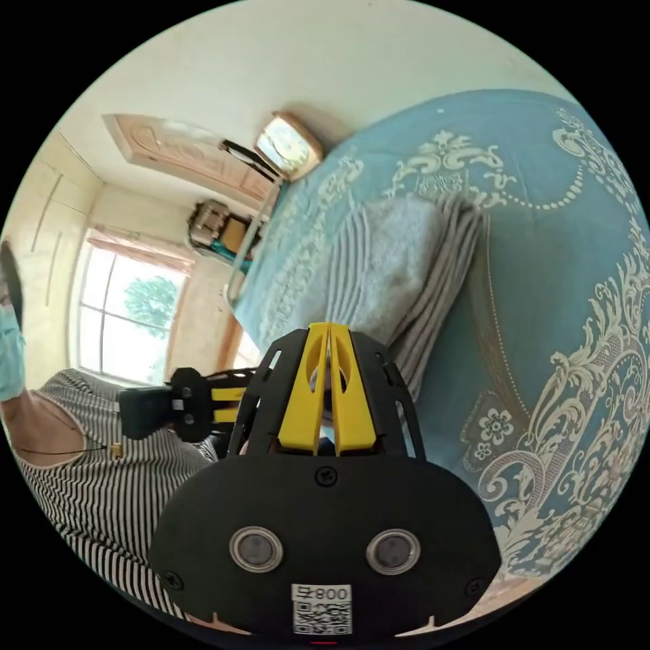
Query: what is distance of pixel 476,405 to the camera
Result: 5.9 in
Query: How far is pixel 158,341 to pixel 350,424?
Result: 146.5 in
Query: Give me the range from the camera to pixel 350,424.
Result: 2.5 in
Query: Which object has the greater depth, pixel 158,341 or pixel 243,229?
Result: pixel 158,341
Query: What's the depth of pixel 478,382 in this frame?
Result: 6.2 in
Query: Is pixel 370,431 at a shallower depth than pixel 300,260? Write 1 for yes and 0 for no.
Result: 1
